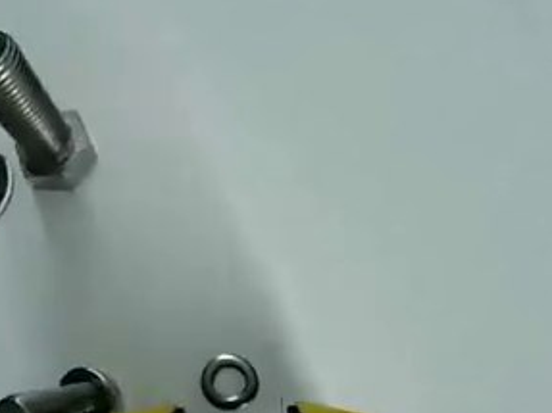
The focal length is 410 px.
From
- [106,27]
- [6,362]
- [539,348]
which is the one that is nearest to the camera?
[6,362]

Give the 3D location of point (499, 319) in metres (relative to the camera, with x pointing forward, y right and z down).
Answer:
(0.146, 0.094, 0.045)

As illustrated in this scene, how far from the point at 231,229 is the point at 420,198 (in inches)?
3.03

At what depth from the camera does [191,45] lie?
174mm

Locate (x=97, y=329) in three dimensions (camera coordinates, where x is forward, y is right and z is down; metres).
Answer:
(0.128, -0.062, 0.043)

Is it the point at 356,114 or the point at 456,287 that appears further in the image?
the point at 356,114

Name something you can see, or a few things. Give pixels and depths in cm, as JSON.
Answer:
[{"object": "washer", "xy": [229, 383], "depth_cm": 12.7}]

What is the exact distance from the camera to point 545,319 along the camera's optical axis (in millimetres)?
149

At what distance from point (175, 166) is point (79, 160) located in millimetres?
37

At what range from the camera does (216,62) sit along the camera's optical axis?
172mm

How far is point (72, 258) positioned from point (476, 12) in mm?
256

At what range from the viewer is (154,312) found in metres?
0.13

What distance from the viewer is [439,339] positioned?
0.462 ft

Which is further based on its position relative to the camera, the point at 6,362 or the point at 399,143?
the point at 399,143

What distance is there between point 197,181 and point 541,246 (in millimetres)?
157

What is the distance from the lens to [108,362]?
0.408 ft

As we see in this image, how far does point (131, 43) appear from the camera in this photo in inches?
6.76

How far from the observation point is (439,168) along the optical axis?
166 millimetres
